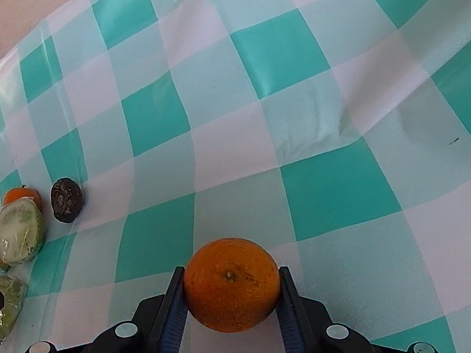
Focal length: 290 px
Operator: Using a camera frame where z increases straight out from the lens, is the z value of the orange fruit at x=230, y=276 smaller than that of the dark round fruit at x=67, y=199?
Robot: Yes
Operator: To check whether a tray fits between them, you run a ruler from the orange fruit at x=230, y=276 toward the dark round fruit at x=67, y=199. Which way in the picture does it point, left or right?
Robot: Left
Operator: If both were identical tools, which would look larger to this wrist camera, the orange fruit at x=230, y=276 or the dark round fruit at x=67, y=199?
Robot: The orange fruit
Operator: Suppose a calibration error shifted a marker from the orange fruit at x=230, y=276 to the dark round fruit at x=67, y=199. In which direction is the shift, left or right?
Robot: Left
